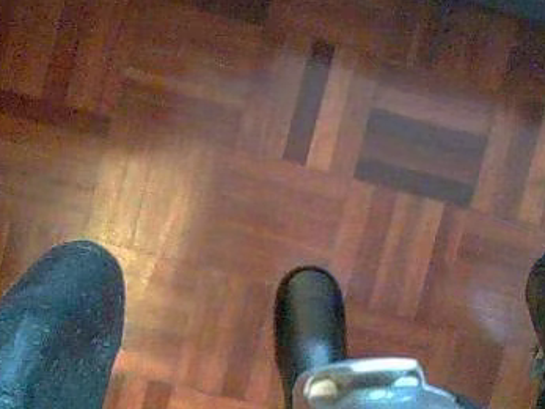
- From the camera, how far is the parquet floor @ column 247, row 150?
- ~649 mm
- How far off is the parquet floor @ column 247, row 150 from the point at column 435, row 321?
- ~261 mm
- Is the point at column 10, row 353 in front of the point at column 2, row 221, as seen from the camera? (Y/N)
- Y
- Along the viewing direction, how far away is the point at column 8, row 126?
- ~641 mm
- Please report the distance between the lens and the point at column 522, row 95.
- ~662 mm
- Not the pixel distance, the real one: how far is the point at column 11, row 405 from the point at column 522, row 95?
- ~676 mm
